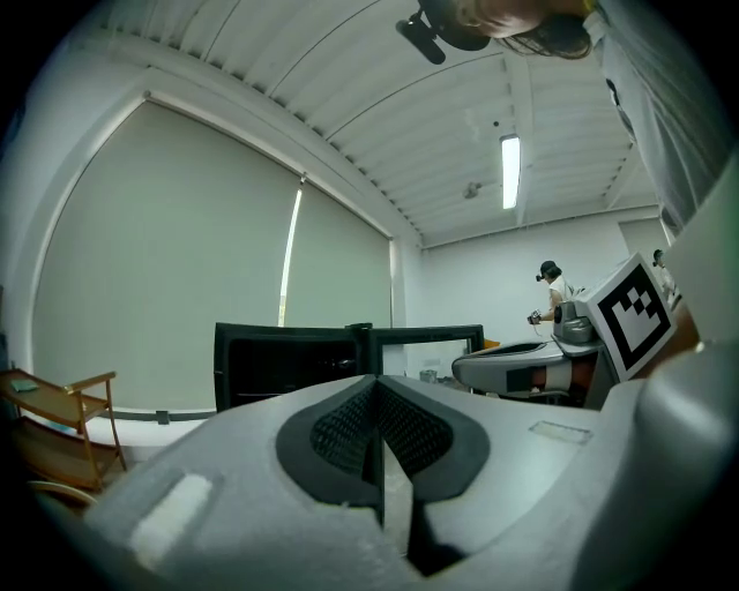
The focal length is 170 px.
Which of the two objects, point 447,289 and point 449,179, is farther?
point 447,289

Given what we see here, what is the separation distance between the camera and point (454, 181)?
1959 millimetres

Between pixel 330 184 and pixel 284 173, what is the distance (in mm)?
507

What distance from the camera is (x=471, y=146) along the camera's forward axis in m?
1.400

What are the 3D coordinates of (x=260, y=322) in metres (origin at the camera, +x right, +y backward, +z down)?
(-0.807, -1.141, 0.214)

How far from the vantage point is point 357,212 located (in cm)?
220.5

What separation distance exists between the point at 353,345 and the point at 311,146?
6.142 ft

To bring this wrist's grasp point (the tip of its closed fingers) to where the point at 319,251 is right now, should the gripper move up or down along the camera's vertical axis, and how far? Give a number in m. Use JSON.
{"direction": "up", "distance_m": 0.475}

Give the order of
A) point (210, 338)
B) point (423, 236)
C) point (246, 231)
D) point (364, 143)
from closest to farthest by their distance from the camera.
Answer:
point (210, 338)
point (246, 231)
point (364, 143)
point (423, 236)

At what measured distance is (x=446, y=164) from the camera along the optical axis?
5.610 feet

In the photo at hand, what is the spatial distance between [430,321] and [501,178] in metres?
2.610

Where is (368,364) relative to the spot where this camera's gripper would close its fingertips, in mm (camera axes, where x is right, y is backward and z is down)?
(-13, -312, 126)

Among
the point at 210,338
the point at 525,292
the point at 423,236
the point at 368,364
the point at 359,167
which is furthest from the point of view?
the point at 423,236

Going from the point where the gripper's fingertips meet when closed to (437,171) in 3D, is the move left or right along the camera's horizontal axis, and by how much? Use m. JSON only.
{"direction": "right", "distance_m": 0.811}

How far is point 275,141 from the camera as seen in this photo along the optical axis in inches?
44.98

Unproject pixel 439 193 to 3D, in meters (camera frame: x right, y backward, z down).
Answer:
(0.977, -2.198, -1.434)

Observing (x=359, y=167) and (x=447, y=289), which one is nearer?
(x=359, y=167)

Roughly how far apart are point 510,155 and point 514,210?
5.465ft

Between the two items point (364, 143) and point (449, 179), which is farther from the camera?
point (449, 179)

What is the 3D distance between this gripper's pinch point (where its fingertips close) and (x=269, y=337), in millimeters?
355

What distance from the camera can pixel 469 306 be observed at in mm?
2872

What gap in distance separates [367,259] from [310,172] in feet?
4.094

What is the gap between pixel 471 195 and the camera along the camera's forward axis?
175.3 centimetres

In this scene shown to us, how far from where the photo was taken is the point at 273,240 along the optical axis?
1.279m

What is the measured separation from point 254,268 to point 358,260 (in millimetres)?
1252

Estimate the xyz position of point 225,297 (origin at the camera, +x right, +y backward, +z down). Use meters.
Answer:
(-0.965, -0.963, 0.026)

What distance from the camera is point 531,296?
2302 mm
